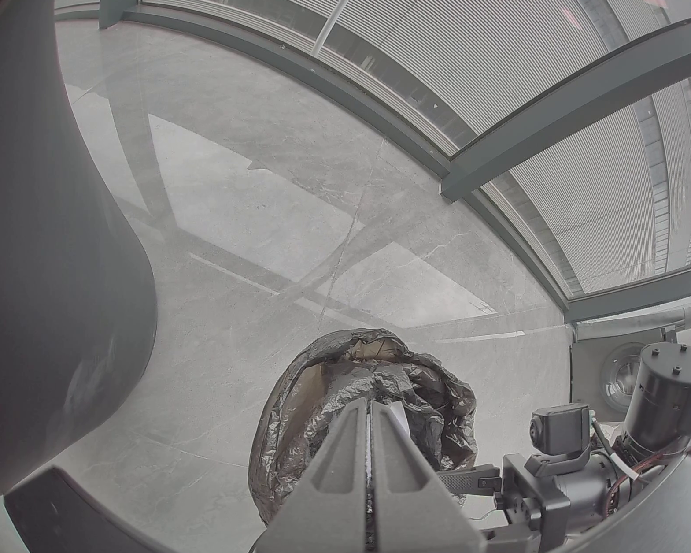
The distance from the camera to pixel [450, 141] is 70.4 centimetres.
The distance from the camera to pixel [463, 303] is 63.3 centimetres.
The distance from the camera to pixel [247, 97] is 47.8 centimetres.
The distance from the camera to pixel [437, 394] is 19.8 centimetres.
